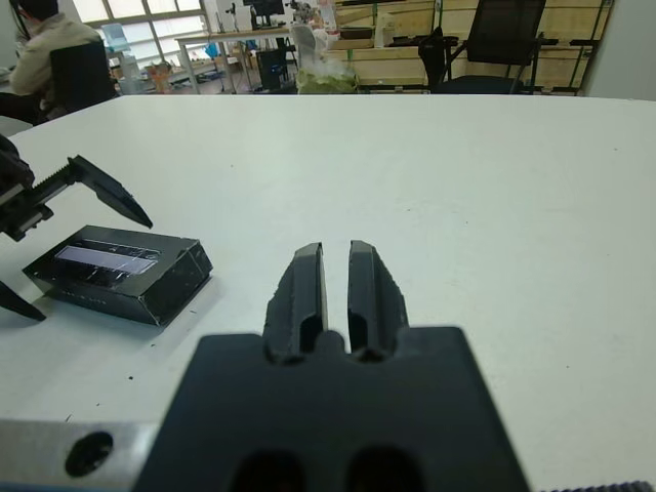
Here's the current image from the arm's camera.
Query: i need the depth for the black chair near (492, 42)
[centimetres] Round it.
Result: 195 cm.
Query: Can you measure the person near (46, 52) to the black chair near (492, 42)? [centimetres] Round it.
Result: 271 cm.
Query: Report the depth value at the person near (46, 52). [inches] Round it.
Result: 66 in.
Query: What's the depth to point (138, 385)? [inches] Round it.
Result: 6 in.
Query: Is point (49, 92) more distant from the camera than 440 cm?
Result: No.
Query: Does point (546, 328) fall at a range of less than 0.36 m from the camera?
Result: Yes.
